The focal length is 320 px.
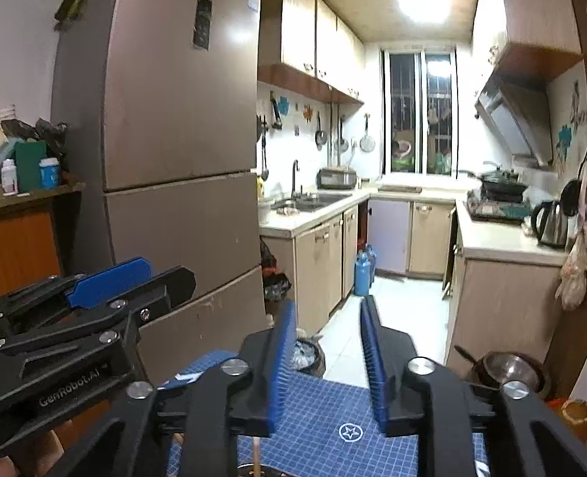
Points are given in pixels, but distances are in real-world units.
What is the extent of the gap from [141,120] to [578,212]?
4.612 feet

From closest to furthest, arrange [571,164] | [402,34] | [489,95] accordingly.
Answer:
[571,164]
[489,95]
[402,34]

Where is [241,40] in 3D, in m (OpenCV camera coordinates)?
(-0.185, -0.639, 0.888)

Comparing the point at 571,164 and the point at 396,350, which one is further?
the point at 571,164

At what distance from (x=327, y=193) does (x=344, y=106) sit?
1.041 metres

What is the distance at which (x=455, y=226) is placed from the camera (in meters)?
2.233

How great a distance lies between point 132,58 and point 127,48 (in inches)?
1.17

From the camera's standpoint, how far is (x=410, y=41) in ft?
8.508

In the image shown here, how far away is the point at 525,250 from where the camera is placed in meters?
1.067

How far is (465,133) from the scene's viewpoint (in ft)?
8.705

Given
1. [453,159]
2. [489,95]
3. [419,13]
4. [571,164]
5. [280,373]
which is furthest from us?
[453,159]

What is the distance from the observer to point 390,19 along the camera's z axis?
2.133 metres

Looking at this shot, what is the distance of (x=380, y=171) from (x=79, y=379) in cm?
325.0

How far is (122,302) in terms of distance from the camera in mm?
123

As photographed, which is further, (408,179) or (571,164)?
(408,179)

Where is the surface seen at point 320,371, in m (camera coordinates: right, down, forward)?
(0.118, 0.631, 1.426)

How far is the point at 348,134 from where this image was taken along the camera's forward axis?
3.095m

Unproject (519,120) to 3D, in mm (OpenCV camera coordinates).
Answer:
(1248, -650, 1365)

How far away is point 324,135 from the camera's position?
299.2 centimetres

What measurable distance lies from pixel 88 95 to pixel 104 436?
2.825 feet

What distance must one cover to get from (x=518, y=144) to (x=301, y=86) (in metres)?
1.606

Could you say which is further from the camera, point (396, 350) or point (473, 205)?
point (473, 205)

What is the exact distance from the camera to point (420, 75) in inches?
106.99
